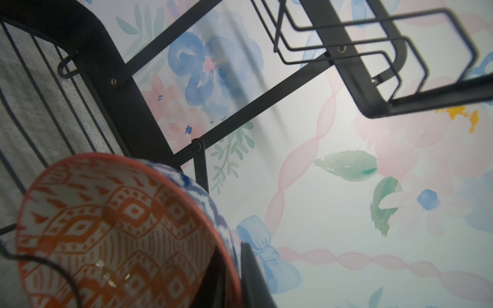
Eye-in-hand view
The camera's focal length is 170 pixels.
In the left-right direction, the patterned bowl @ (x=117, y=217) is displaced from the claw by 7.6 centimetres to the left.
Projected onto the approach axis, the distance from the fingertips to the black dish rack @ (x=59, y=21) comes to 12.7 centimetres.
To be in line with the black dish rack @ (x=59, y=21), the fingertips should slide 15.3 centimetres to the left.
